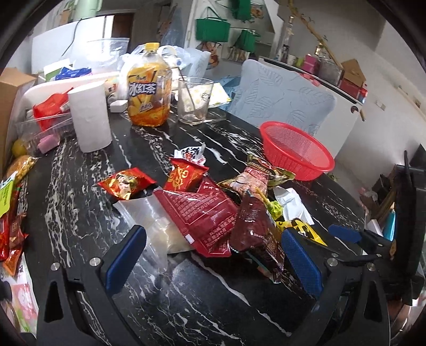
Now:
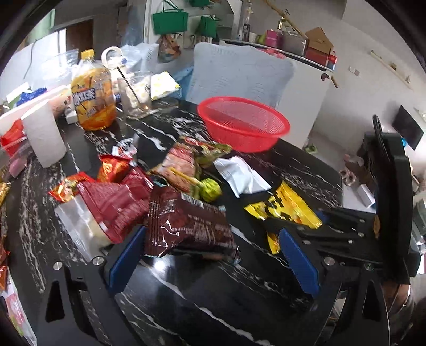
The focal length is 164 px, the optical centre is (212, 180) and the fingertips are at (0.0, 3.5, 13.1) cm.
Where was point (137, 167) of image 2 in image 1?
[207, 178]
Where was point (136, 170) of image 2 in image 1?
[208, 181]
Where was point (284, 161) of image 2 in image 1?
[324, 192]
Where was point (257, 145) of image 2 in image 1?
[306, 175]
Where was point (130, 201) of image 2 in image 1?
[227, 216]
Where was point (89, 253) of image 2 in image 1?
[162, 262]
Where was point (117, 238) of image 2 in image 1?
[204, 251]
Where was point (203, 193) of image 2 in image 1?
[270, 213]
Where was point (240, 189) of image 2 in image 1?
[292, 218]
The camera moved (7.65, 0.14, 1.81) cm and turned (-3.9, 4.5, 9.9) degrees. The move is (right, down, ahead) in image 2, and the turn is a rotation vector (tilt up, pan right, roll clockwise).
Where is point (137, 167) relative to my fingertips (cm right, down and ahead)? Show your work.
In image 1: (207, 178)
Lens distortion: too large to triangulate
Depth ≈ 19.6 cm
Right of the camera ≈ -9.7 cm
Down from the camera ≈ -1.6 cm
Offset = (right, down, depth) - fingertips = (-9.7, -1.6, 19.6) - (0.0, 3.5, 13.1) = (-9.7, -5.1, 6.5) cm
Is that point where the fingertips would close? no
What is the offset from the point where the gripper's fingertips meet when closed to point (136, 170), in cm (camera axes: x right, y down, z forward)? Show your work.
In image 1: (208, 181)
Lens distortion: too large to triangulate
Depth ≈ 19.0 cm
Right of the camera ≈ -9.5 cm
Down from the camera ≈ -1.2 cm
Offset = (right, down, depth) - fingertips = (-9.5, -1.2, 19.0) - (0.0, 3.5, 13.1) = (-9.5, -4.7, 5.9) cm
Is that point where the fingertips would close? no
